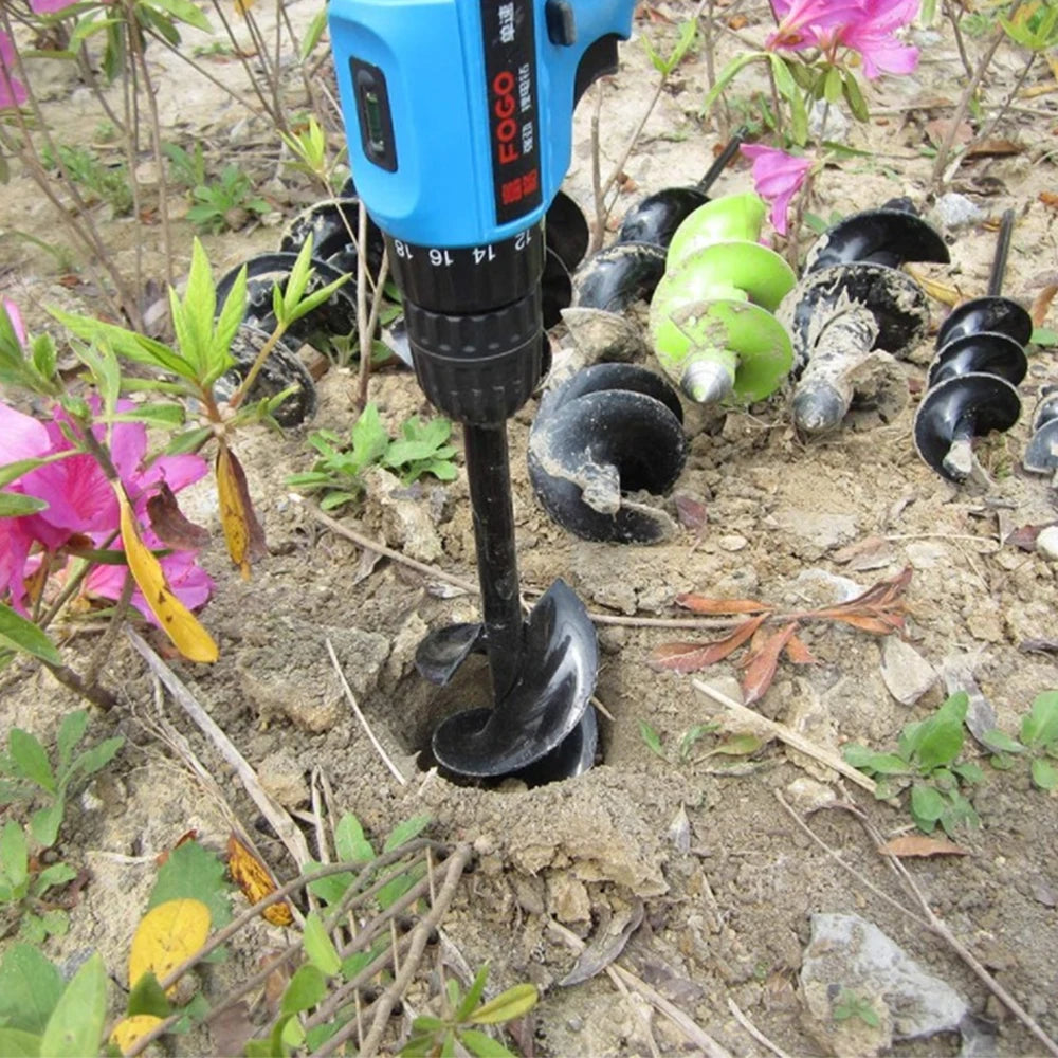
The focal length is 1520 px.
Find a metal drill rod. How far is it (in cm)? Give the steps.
Pixel: (495, 552)
Edge pixels: (485, 427), (502, 700)
Apparent size = sqrt((502 - 485)**2 + (700 - 427)**2) = 274 px
True size ~ 11.2 cm
Distance = focal length * true size / apparent size = 1520 * 11.2 / 274 = 62.1 cm
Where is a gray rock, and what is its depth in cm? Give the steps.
Pixel: (906, 671)
Edge pixels: (887, 636), (919, 697)
Apparent size = sqrt((919 - 887)**2 + (697 - 636)**2) = 69 px
True size ~ 3.1 cm
Distance = focal length * true size / apparent size = 1520 * 3.1 / 69 = 68.3 cm
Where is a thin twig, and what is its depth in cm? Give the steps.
Pixel: (226, 753)
Edge pixels: (129, 628), (309, 859)
Apparent size = sqrt((309 - 129)**2 + (859 - 628)**2) = 293 px
True size ~ 12.1 cm
Distance = focal length * true size / apparent size = 1520 * 12.1 / 293 = 62.8 cm
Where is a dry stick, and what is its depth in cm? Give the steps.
Pixel: (159, 160)
Edge pixels: (140, 37), (171, 285)
Apparent size = sqrt((171 - 140)**2 + (285 - 37)**2) = 250 px
True size ~ 13.7 cm
Distance = focal length * true size / apparent size = 1520 * 13.7 / 250 = 83.3 cm
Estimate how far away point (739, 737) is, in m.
0.65
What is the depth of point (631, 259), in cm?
86.5
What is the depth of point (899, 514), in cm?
75.1
